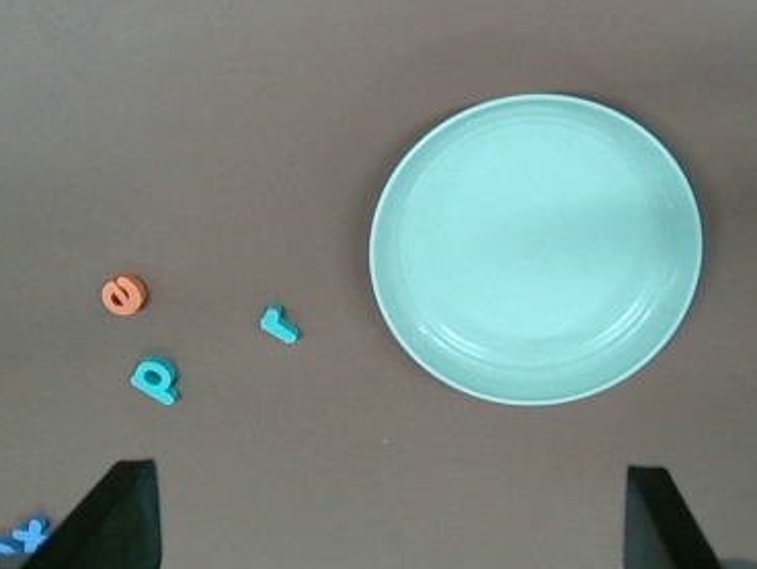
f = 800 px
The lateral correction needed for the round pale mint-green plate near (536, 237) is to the right.
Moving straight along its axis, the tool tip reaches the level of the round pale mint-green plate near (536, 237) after 33.2 cm.
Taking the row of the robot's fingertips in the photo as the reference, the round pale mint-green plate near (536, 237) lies above it.
